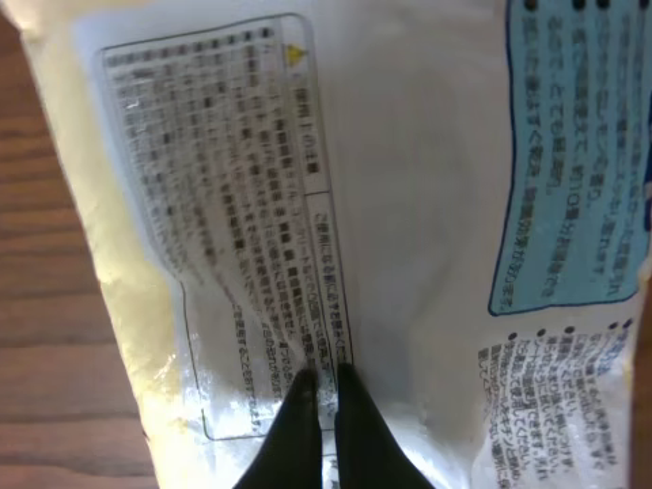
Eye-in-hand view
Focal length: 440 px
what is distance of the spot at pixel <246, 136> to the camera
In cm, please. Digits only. 11.0
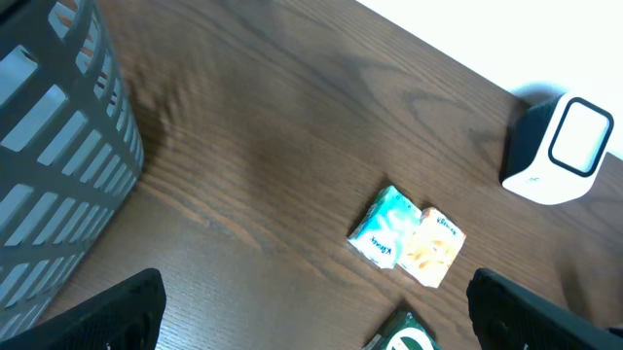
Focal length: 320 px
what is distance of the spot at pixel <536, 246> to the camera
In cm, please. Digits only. 41.6
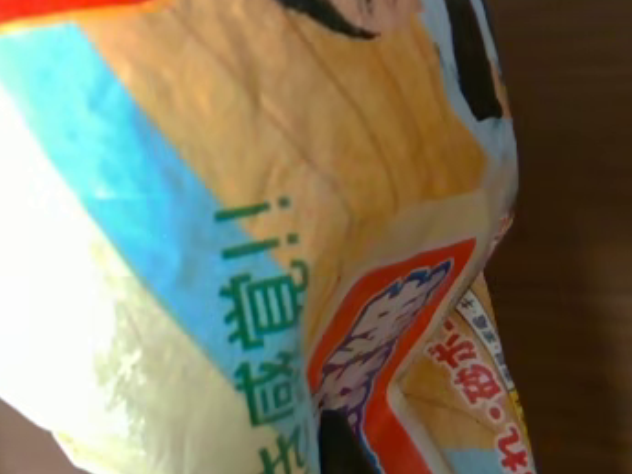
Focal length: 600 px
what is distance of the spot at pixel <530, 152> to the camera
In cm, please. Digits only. 15.5
